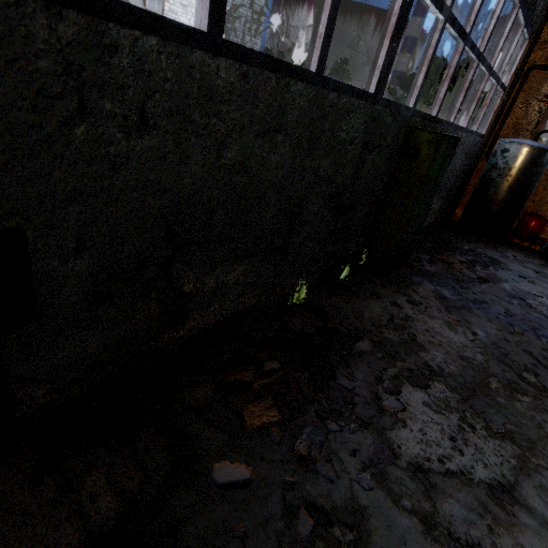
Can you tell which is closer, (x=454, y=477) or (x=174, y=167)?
(x=174, y=167)

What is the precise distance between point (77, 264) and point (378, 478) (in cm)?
273

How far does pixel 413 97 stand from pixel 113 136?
4.81 metres

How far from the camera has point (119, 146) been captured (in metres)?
2.05

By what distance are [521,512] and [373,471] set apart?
1.21 metres

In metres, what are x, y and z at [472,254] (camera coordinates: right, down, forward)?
(5.06, -0.46, 9.00)

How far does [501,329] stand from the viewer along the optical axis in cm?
556

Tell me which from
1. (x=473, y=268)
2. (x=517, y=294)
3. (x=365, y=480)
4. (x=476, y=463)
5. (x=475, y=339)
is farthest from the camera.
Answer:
(x=473, y=268)

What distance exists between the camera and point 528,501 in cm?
282

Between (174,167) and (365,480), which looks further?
(365,480)

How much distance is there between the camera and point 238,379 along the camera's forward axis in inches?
125

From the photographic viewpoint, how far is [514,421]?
3664 mm

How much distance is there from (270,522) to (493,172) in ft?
36.5

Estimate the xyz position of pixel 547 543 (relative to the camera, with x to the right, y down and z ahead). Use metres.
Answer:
(2.05, 2.03, 2.53)

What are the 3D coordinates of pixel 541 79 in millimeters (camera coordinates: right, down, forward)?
(7477, -5406, 10250)

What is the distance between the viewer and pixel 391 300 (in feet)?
18.5

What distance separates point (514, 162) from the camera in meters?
9.81

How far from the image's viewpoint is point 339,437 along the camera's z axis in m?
2.98

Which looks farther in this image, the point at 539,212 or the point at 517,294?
the point at 539,212

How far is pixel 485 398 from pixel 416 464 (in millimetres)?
1571

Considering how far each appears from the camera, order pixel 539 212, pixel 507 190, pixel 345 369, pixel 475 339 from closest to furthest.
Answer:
1. pixel 345 369
2. pixel 475 339
3. pixel 507 190
4. pixel 539 212

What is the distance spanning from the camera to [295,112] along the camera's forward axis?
3.19m

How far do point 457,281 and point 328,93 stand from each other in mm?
5172
